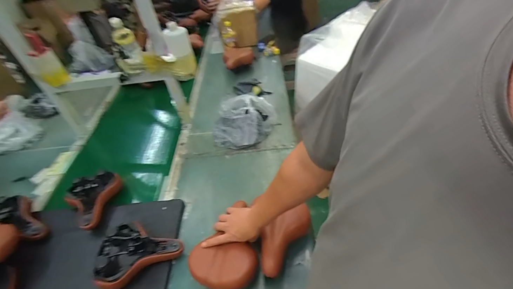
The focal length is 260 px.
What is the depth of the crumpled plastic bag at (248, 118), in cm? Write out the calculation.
Endpoints: (215, 122), (276, 122)
Real span ≈ 26.7 cm
Span in pixels = 276 − 215 = 61 px
Distance from the camera = focal length × real span ÷ span in pixels = 260 × 26.7 ÷ 61 = 113.8 cm
